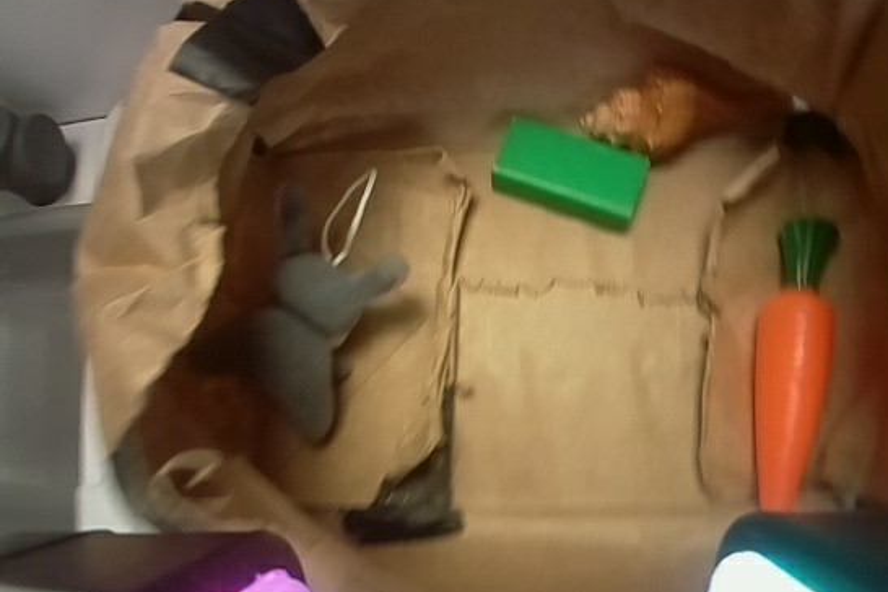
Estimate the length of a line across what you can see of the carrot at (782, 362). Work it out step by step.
Physical size ≈ 2.8 cm
Endpoints: (753, 361), (829, 366)
Size in pixels = √((829 − 753)² + (366 − 361)²) = 76 px
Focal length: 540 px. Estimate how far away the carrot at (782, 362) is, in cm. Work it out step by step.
Depth = focal length × physical size / size in pixels = 540 × 2.8 / 76 = 19.9 cm
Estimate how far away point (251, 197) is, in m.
0.22
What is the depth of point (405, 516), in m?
0.22
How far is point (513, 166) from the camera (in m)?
0.22
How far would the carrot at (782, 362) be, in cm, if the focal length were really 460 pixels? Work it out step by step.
Depth = focal length × physical size / size in pixels = 460 × 2.8 / 76 = 16.9 cm
